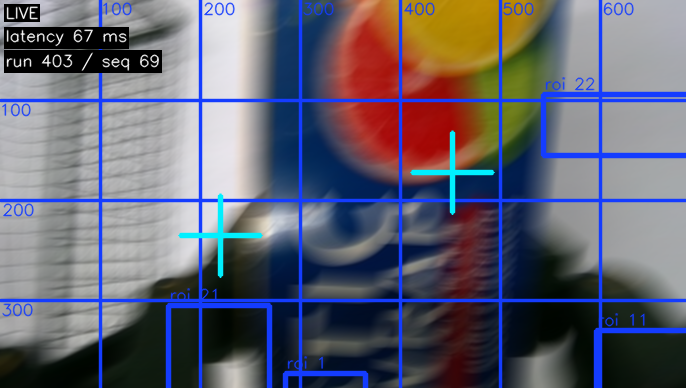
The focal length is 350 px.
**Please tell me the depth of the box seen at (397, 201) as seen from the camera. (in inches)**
2.2

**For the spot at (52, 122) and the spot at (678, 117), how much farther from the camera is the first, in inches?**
5.4

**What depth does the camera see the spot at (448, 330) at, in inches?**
2.3

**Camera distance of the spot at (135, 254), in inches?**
10.3

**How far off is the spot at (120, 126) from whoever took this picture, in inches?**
10.9

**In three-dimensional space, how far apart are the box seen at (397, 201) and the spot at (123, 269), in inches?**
10.8

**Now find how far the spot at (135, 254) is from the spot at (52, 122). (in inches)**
6.1

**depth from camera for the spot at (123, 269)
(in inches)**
10.3

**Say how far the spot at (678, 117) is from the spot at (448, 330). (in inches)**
7.6

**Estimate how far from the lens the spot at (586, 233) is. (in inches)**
6.9

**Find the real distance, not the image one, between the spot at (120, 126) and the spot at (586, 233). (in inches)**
12.8

